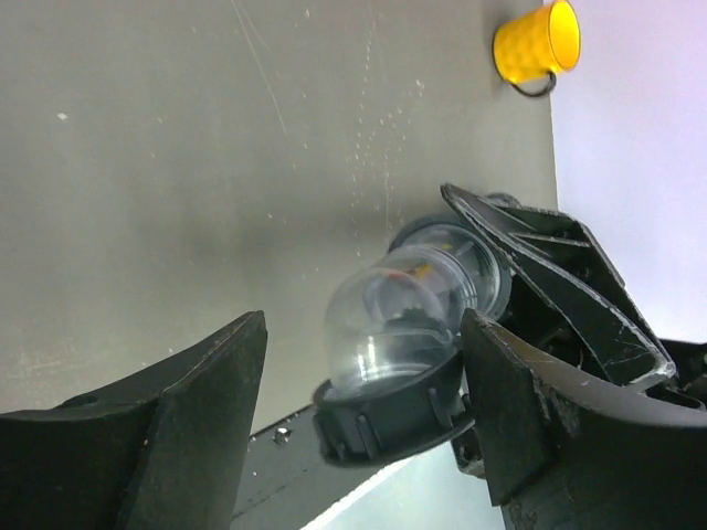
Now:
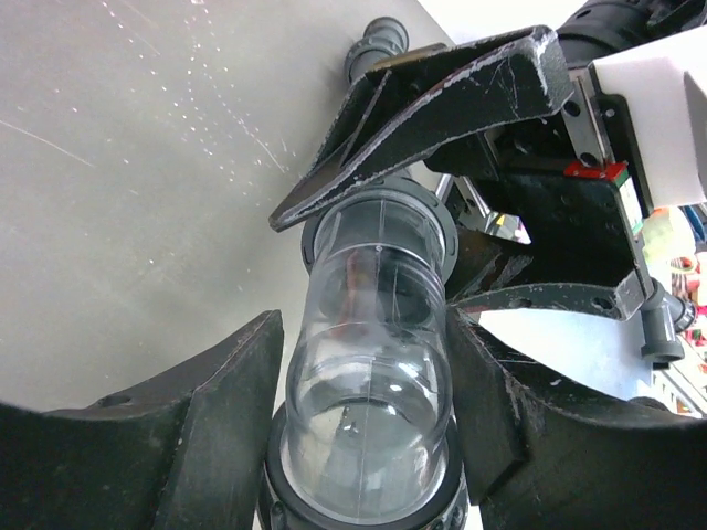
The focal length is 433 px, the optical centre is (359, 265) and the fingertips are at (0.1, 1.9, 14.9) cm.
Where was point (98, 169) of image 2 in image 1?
[287, 137]
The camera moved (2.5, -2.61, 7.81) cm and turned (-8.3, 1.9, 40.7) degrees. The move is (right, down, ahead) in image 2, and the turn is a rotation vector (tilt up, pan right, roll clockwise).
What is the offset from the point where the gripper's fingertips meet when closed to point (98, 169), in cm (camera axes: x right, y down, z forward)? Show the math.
In image 1: (287, 137)
Lens distortion: small
Without the rotation = (287, 137) rotated by (8.3, -1.9, -40.7) degrees = (178, 158)
Disparity in x = 178 − 98 = 80 px
Pixels from centre = 178 − 359 = -181 px
Depth = (focal length × move right − pixels from centre × move ahead) / disparity = (433 × 2.5 − (-181) × 7.81) / 80 = (1082.5 − (-1413.61)) / 80 = 2496.11 / 80 = 31.2 cm
Right of the camera ≈ -19.0 cm
Down from the camera ≈ -7.0 cm
From the fingertips = (right, down, depth) − fingertips = (-19.0, -7.0, 31.2) − (0.1, 1.9, 14.9) = (-19.1, -8.9, 16.3) cm
Between the fingers? no
